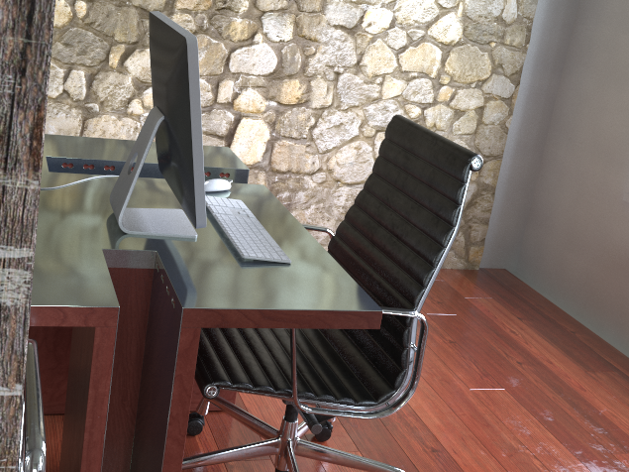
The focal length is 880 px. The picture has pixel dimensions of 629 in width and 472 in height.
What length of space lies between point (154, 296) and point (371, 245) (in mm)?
643

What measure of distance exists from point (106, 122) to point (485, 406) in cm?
186

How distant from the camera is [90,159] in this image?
2.55 meters

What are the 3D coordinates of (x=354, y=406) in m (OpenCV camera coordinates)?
(0.09, 0.39, 2.09)

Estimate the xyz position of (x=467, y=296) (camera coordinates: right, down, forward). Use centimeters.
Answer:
(69, 27, 409)

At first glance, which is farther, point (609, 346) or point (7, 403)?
point (609, 346)

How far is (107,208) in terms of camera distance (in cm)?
215

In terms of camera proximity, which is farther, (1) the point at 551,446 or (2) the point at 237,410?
(1) the point at 551,446

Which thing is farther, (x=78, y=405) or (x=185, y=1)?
(x=185, y=1)

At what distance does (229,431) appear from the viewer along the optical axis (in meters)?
2.67

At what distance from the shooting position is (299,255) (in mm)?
2060

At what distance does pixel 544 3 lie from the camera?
13.5 feet

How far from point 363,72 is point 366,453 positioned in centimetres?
184

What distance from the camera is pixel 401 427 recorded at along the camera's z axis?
2.88m

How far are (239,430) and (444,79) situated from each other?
2064 mm

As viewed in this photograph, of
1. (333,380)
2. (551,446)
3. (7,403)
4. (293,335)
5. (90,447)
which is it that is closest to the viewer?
(7,403)

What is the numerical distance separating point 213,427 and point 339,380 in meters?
0.66

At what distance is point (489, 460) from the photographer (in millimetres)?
2786

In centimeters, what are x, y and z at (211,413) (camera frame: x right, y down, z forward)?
(-32, 55, 275)

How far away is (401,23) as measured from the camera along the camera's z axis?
3891 millimetres

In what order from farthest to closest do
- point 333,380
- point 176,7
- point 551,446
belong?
point 176,7 > point 551,446 > point 333,380

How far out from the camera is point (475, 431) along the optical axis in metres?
2.94

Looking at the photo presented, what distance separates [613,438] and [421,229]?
135 cm
